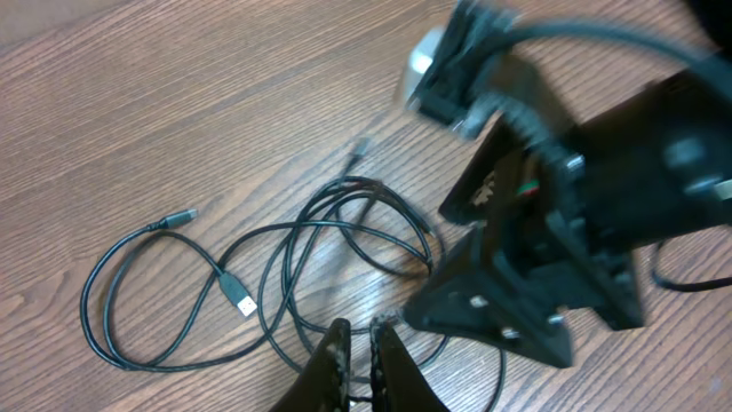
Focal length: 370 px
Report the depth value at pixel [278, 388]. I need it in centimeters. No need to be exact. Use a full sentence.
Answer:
Along the camera's viewing axis, pixel [278, 388] is 31 centimeters out.
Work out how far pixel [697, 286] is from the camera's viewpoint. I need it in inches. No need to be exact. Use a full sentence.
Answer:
From the lens, pixel [697, 286] is about 14 inches away.
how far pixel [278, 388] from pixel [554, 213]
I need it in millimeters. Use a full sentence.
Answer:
A straight line from pixel [278, 388] to pixel [554, 213] would be 279 millimeters long.
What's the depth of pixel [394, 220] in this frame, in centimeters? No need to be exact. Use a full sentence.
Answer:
Pixel [394, 220] sits 36 centimeters from the camera.
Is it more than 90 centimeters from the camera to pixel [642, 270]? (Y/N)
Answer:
N.
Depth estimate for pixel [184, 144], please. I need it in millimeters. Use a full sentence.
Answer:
Pixel [184, 144] lies at roughly 367 millimeters from the camera.
